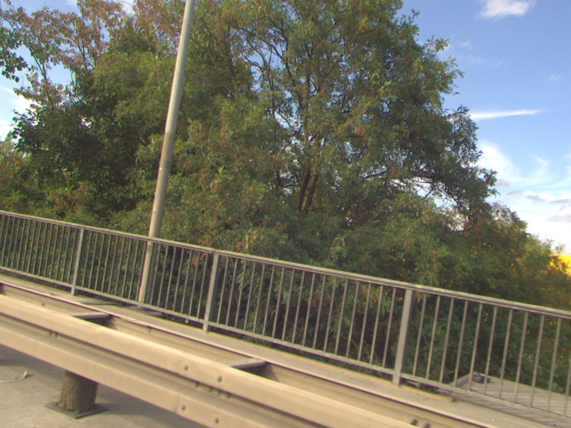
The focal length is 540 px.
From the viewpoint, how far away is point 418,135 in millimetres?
11455

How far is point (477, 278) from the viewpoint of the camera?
36.9 ft

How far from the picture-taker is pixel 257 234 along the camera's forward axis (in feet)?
23.6

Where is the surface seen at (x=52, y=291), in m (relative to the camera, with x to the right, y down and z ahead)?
(-3.37, 1.10, 8.14)

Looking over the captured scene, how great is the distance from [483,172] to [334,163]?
5427mm

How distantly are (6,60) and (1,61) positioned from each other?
32cm

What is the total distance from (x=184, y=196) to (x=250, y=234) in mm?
1442

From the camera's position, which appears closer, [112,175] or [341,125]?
[341,125]

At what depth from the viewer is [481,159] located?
575 inches

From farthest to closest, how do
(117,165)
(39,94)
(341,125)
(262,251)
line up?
(39,94) > (117,165) > (341,125) > (262,251)

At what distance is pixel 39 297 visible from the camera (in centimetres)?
756

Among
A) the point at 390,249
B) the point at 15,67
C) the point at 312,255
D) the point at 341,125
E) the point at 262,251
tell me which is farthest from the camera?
the point at 15,67

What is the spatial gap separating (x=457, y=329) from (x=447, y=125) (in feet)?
20.3

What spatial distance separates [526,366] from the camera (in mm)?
10576

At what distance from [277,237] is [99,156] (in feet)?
27.5

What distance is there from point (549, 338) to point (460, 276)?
14.2ft

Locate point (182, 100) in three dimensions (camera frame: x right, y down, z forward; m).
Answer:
(-1.68, -1.80, 9.17)

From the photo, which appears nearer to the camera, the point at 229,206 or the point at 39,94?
the point at 229,206

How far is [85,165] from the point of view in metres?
14.2

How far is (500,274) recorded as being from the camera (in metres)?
12.5

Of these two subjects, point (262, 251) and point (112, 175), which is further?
point (112, 175)

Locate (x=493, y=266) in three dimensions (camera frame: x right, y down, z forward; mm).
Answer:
(4691, 1137, 11840)

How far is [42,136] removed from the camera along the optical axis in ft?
44.8
